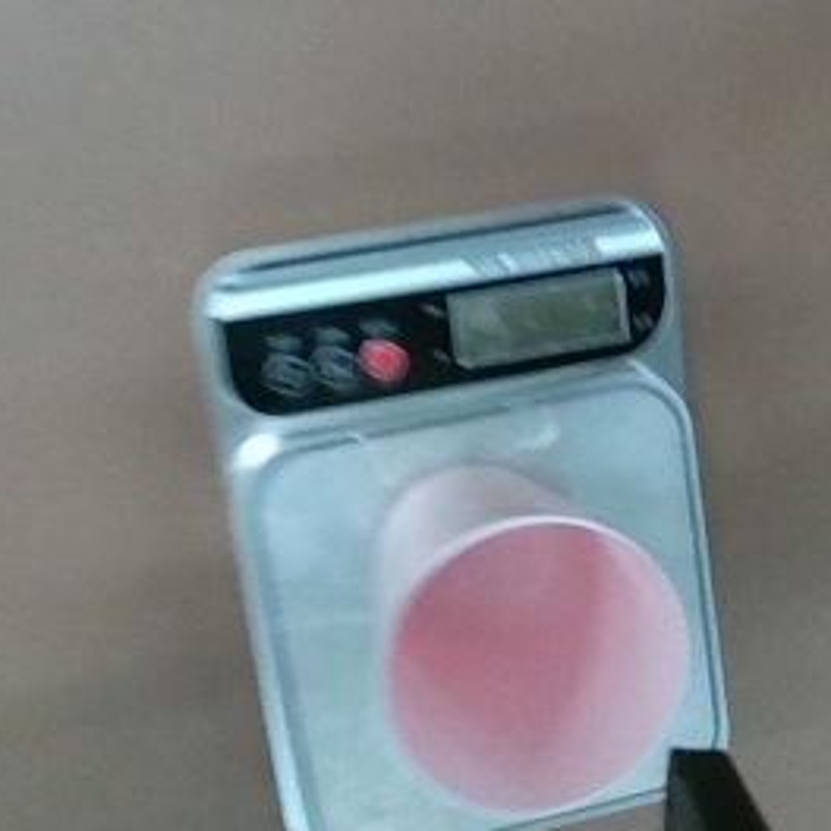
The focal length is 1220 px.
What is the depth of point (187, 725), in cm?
39.2
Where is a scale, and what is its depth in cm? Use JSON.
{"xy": [310, 631], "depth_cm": 35.2}
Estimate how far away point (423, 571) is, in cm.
30.3
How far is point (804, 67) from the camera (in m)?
0.377
